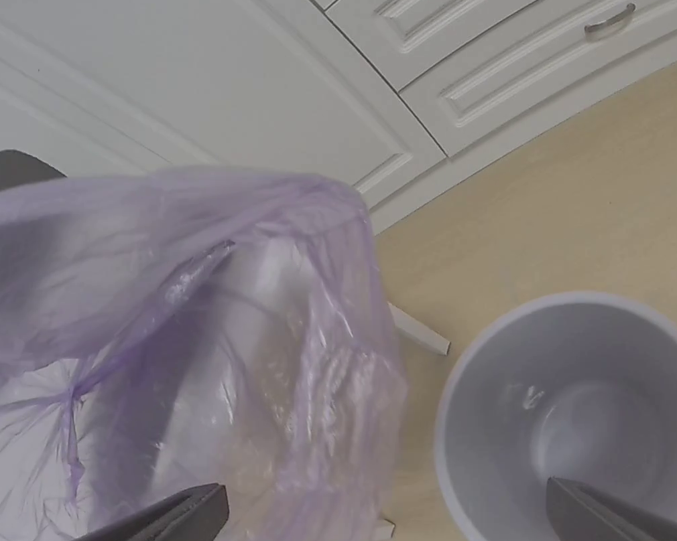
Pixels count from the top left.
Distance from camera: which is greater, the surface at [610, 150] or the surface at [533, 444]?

surface at [610, 150]

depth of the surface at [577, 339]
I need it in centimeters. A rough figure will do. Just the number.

29

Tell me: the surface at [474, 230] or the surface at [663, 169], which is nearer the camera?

surface at [663, 169]

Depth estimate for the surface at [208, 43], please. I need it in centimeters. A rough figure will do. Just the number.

50

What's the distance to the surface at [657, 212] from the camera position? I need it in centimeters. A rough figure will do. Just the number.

41

